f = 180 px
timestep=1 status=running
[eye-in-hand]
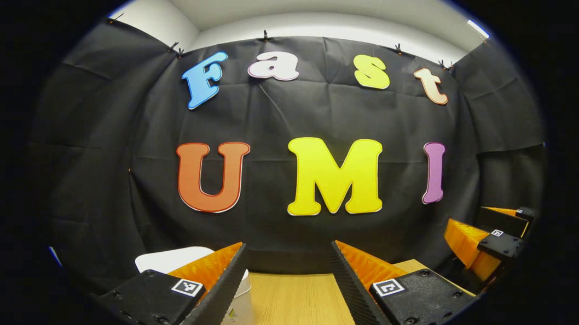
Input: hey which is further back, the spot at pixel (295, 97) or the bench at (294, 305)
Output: The spot at pixel (295, 97)
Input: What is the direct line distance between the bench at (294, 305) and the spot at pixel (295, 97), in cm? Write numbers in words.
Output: Eighty-six centimetres
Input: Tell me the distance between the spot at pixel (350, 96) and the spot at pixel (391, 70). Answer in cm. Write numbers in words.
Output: Thirty-five centimetres
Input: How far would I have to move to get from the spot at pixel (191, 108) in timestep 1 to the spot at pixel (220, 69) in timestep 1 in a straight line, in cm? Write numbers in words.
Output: Twenty-six centimetres
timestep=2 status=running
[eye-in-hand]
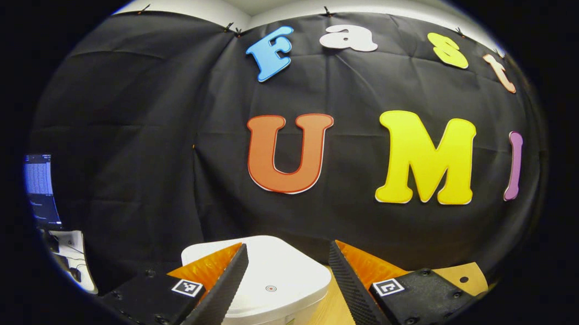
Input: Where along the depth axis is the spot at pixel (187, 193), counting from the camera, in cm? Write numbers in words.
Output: Sixty-six centimetres
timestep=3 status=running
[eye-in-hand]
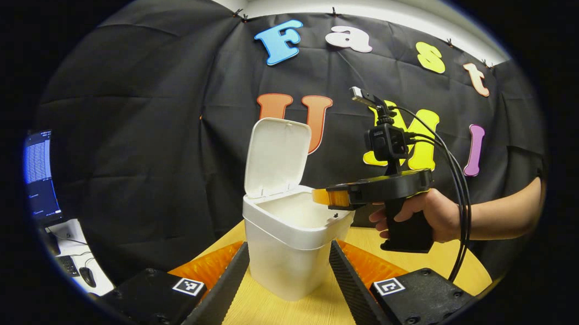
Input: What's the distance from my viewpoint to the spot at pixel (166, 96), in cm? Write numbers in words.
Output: Fifty-six centimetres
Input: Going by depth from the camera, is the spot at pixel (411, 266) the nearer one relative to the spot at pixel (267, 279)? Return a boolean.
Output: False
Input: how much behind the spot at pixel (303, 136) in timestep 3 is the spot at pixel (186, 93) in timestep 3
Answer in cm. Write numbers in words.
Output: Twenty centimetres
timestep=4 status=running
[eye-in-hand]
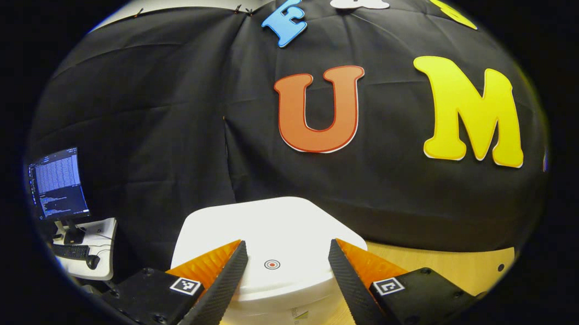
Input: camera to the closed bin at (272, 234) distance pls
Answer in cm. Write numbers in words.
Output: Eighteen centimetres
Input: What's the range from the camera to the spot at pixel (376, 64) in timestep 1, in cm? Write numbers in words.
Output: Sixty-seven centimetres
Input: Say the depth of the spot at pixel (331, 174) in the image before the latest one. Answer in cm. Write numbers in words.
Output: Sixty-eight centimetres
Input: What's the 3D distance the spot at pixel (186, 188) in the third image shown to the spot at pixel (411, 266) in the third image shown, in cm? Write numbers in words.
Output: Ninety-eight centimetres
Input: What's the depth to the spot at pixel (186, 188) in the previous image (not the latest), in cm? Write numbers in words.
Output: Sixty-eight centimetres
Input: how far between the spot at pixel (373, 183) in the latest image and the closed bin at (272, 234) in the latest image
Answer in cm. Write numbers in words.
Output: Thirty-four centimetres
